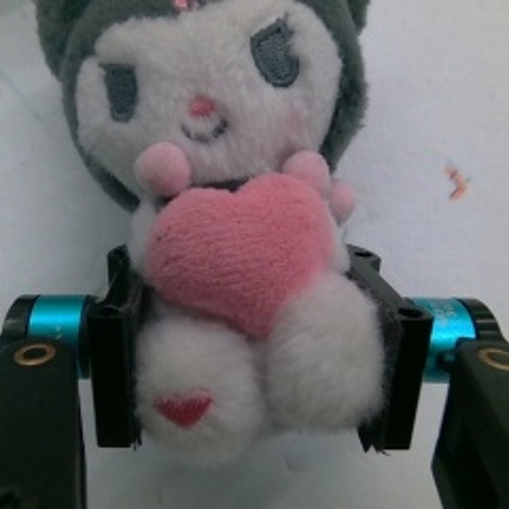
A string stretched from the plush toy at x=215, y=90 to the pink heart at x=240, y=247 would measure 28 millimeters.
